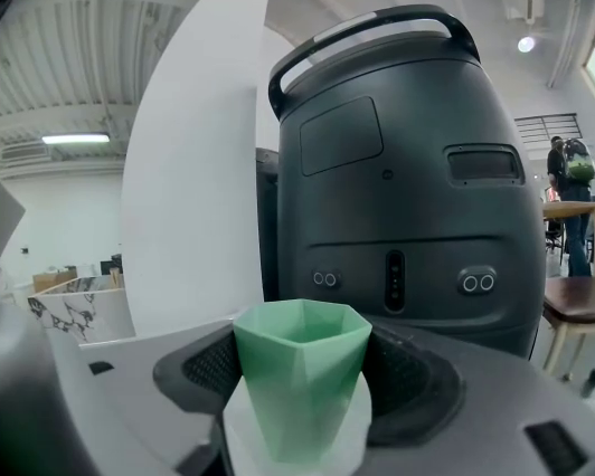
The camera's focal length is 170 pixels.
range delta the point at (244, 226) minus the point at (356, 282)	7.0 cm.
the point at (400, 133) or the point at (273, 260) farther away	The point at (273, 260).
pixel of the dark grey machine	(411, 171)
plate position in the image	Plate not found.
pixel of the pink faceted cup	No pink faceted cup in this image.
